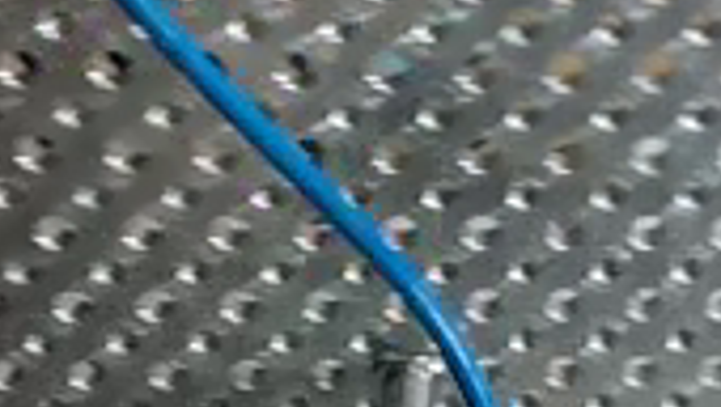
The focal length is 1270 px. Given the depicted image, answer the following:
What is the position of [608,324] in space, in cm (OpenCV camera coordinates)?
(6.2, 3.0, 31.5)

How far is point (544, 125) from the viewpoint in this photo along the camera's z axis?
0.962ft

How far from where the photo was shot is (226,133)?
0.988 ft

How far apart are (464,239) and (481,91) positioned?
38mm

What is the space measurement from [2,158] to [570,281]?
13.5 cm

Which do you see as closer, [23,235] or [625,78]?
[625,78]

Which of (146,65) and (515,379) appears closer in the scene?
(146,65)

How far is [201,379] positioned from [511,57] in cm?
11.6

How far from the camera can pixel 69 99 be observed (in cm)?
30.2

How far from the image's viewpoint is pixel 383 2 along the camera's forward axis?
285 millimetres

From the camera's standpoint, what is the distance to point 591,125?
29.2 centimetres

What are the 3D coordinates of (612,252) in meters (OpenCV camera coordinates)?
(0.061, 0.011, 0.305)

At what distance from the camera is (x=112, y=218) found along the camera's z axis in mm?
313

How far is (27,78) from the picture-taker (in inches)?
11.85

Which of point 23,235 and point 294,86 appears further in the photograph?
point 23,235

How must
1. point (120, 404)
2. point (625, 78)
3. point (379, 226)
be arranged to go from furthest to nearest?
point (120, 404) > point (379, 226) > point (625, 78)

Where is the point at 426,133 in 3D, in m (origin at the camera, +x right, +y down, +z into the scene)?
(0.015, -0.016, 0.296)

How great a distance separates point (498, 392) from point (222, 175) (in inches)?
3.49

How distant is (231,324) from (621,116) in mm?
109

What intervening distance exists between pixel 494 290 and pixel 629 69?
6.4 cm

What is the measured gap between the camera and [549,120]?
0.292m

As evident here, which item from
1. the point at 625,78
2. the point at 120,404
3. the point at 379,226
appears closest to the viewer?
the point at 625,78

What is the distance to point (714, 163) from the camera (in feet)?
0.962
